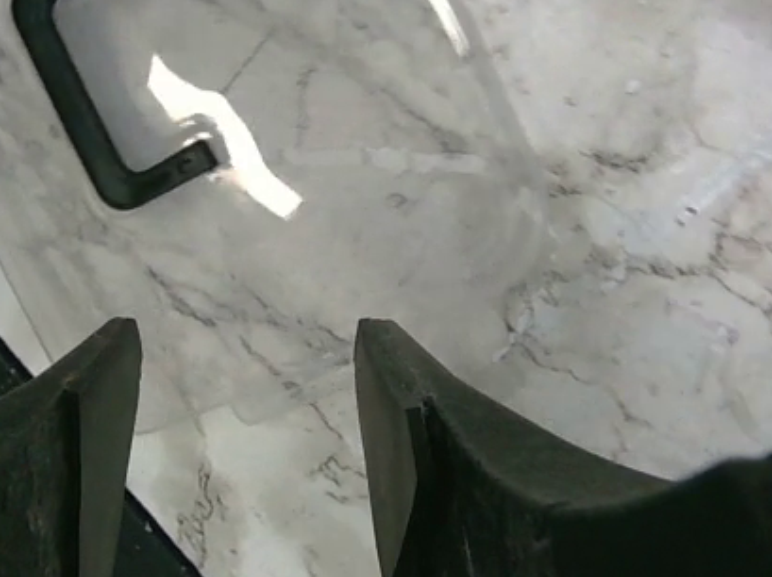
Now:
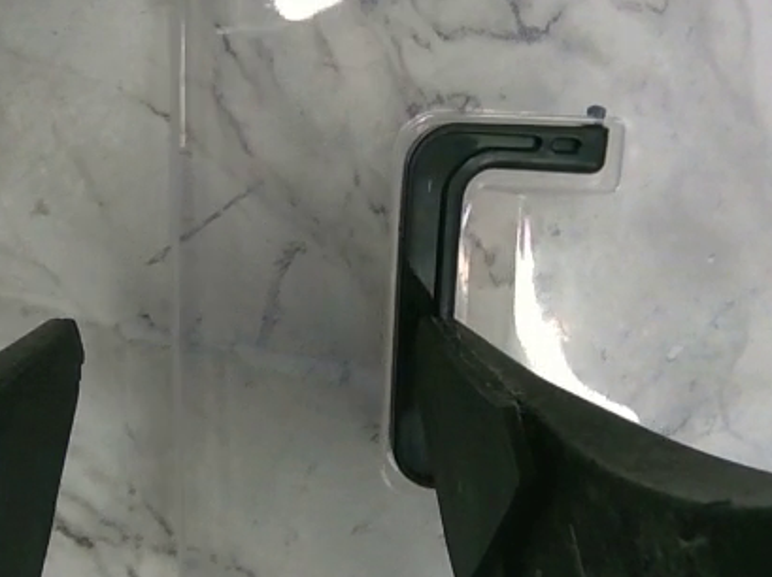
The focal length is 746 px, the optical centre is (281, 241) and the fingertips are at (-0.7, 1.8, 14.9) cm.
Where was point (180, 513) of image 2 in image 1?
[269, 290]
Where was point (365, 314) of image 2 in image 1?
[368, 106]
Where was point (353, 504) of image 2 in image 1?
[394, 261]
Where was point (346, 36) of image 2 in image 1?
out of view
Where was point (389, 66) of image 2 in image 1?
out of view
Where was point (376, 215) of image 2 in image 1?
[361, 31]
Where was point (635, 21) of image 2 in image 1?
out of view
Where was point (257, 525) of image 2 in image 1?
[326, 289]
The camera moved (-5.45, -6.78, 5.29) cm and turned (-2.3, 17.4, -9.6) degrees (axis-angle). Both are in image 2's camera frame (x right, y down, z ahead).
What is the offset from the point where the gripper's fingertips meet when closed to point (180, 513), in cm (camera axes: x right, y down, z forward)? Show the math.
In image 1: (269, 290)
Lens distortion: small
Without the rotation = (269, 290) rotated by (2.3, -17.4, 9.6) degrees = (29, 239)
Shift in y = 239 - 513 = -274 px
Pixels from centre = 239 - 241 = -2 px
Depth = (focal length * move down - pixels from centre * move ahead) / shift = (746 * (-6.78) - (-2) * 5.29) / (-274) = (-5057.88 - (-10.58)) / (-274) = -5047.3 / (-274) = 18.4 cm
Right of the camera = (x - centre x) * depth / focal length = (180 - 281) * 18.4 / 746 = -2.5 cm
Down from the camera = (y - centre y) * depth / focal length = (513 - 241) * 18.4 / 746 = 6.7 cm
From the fingertips = (right, down, depth) - fingertips = (-2.5, 6.7, 18.4) - (-0.7, 1.8, 14.9) = (-1.8, 4.9, 3.5) cm
Between the fingers? no
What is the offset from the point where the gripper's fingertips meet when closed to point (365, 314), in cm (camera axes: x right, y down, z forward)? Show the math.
In image 1: (368, 106)
Lens distortion: small
Without the rotation = (368, 106) rotated by (2.3, -17.4, 9.6) degrees = (165, 71)
Shift in y = 71 - 314 = -243 px
Pixels from centre = 71 - 241 = -170 px
Depth = (focal length * move down - pixels from centre * move ahead) / shift = (746 * (-6.78) - (-170) * 5.29) / (-243) = (-5057.88 - (-899.3)) / (-243) = -4158.58 / (-243) = 17.1 cm
Right of the camera = (x - centre x) * depth / focal length = (365 - 281) * 17.1 / 746 = 1.9 cm
Down from the camera = (y - centre y) * depth / focal length = (314 - 241) * 17.1 / 746 = 1.7 cm
From the fingertips = (right, down, depth) - fingertips = (1.9, 1.7, 17.1) - (-0.7, 1.8, 14.9) = (2.6, -0.1, 2.2) cm
Between the fingers? maybe
